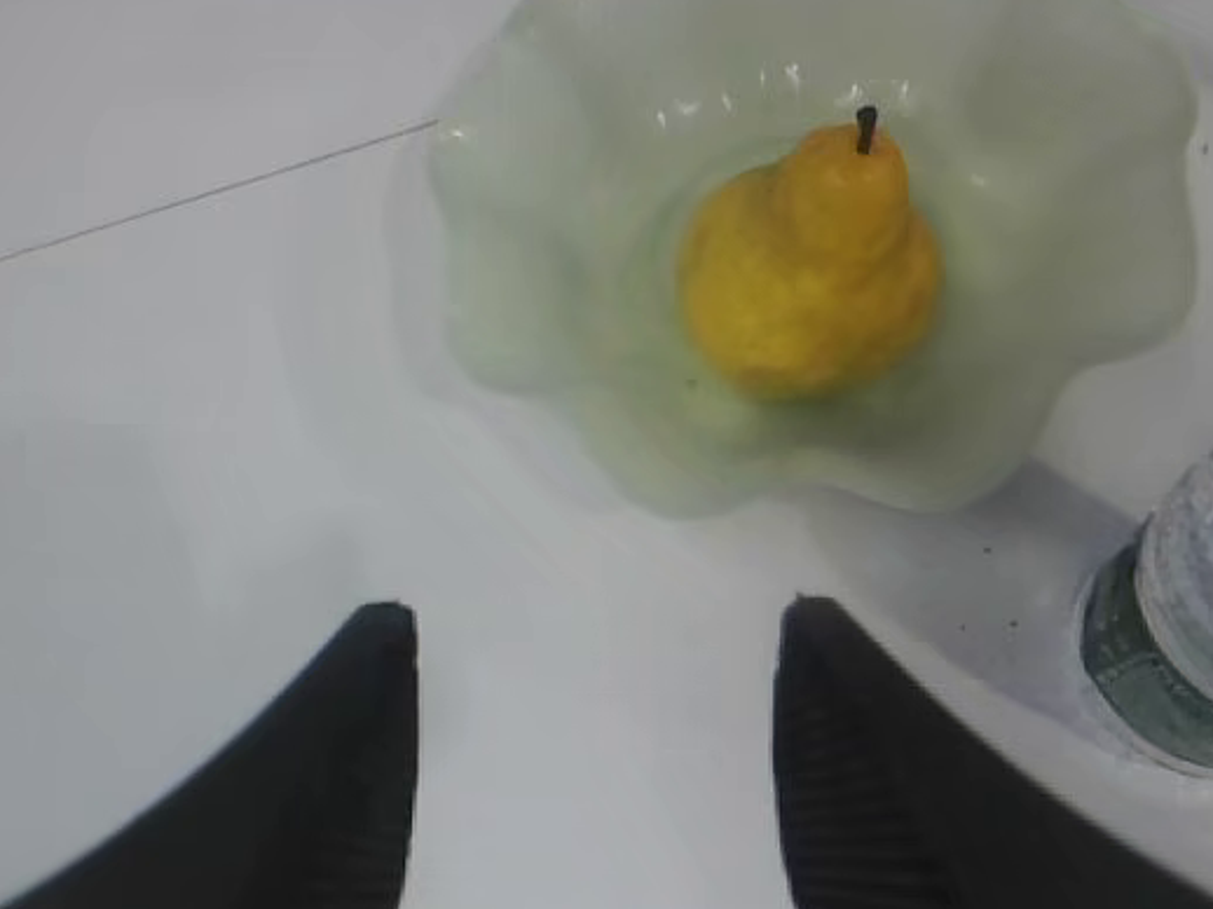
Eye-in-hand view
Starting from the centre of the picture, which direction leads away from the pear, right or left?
Left
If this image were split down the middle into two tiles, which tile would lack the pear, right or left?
Left
